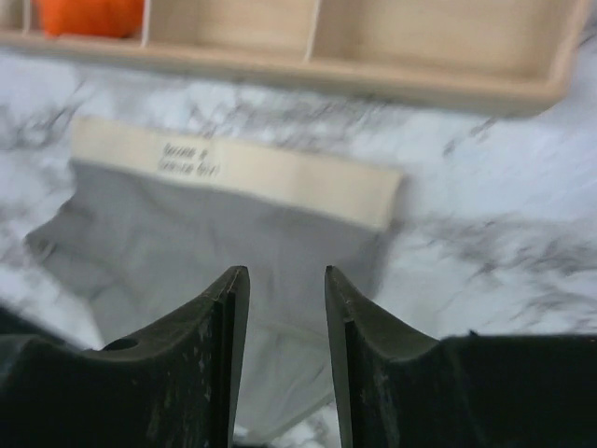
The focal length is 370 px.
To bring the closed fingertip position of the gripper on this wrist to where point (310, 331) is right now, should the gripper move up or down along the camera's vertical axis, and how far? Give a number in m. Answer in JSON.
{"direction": "down", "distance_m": 0.056}

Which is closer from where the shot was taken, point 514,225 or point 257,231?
point 514,225

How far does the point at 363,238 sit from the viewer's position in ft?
0.778

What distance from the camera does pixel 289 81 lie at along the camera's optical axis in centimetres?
22.8

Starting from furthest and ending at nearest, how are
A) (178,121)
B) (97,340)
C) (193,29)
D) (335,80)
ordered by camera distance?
(97,340), (178,121), (193,29), (335,80)

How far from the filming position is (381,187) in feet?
0.748

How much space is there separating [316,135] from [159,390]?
0.204 m

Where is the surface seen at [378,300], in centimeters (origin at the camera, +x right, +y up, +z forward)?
(5.0, -4.8, 23.9)

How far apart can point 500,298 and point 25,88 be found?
1.406 ft

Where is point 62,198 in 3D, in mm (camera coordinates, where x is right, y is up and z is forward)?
(-223, 27, 339)

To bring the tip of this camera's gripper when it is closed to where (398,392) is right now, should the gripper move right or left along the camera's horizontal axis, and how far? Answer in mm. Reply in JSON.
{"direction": "right", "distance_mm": 19}

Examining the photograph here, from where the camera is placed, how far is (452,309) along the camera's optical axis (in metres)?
0.223

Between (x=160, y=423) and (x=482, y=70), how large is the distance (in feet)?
0.706

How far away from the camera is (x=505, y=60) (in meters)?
0.190

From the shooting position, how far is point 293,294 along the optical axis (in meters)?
0.262

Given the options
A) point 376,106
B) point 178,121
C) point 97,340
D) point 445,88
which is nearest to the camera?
point 445,88

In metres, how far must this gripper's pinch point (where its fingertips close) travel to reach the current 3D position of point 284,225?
0.110

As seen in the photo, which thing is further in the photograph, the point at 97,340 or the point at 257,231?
the point at 97,340

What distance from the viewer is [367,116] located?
8.85 inches

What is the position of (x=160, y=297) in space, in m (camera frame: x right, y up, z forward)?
(-0.120, -0.060, 0.310)

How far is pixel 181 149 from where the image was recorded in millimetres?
280

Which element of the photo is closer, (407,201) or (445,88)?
(445,88)

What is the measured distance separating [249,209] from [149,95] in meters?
0.123

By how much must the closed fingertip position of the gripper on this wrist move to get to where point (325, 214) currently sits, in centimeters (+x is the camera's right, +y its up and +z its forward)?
(2.2, 2.8, 9.5)

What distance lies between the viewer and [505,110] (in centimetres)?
18.5

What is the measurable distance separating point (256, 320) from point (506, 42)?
237 millimetres

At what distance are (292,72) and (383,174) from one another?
82 millimetres
